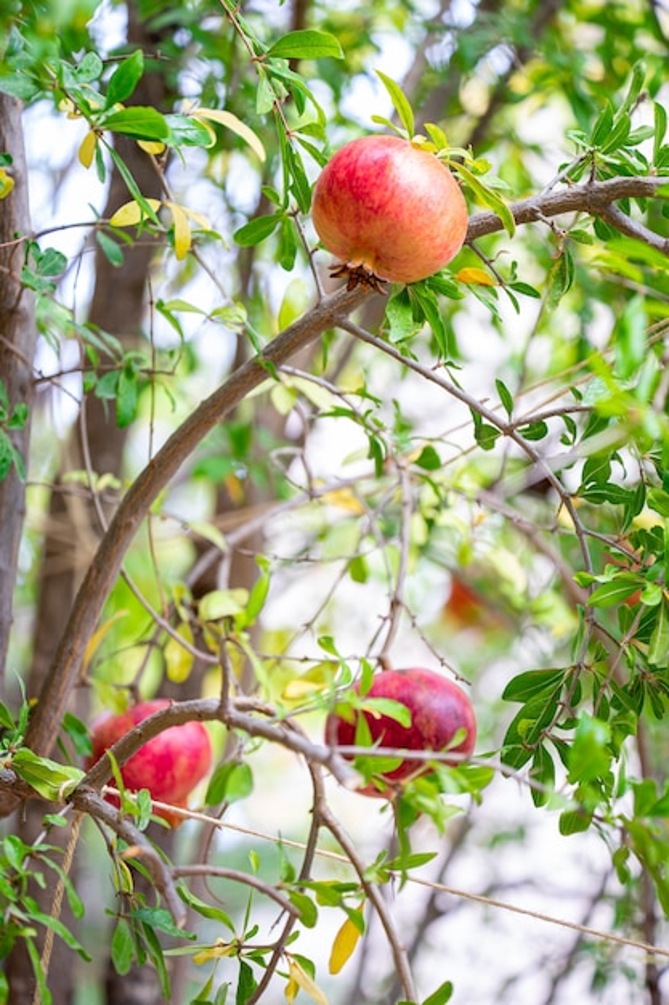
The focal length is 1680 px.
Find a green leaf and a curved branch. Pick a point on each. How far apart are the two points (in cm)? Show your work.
Green leaf: at (307, 45), depth ≈ 94.3 cm
Curved branch: at (146, 500), depth ≈ 102.3 cm
Offset across the image ≈ 27.3 cm
Depth offset = 102.3 - 94.3 = 8.0 cm
Total distance = √(offset across the image² + depth offset²) = √(27.3² + 8.0²) = 28.4 cm
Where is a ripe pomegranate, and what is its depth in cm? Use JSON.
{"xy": [389, 211], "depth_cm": 89.5}
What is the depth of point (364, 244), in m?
0.909
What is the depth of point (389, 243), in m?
0.902
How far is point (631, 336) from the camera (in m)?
0.734
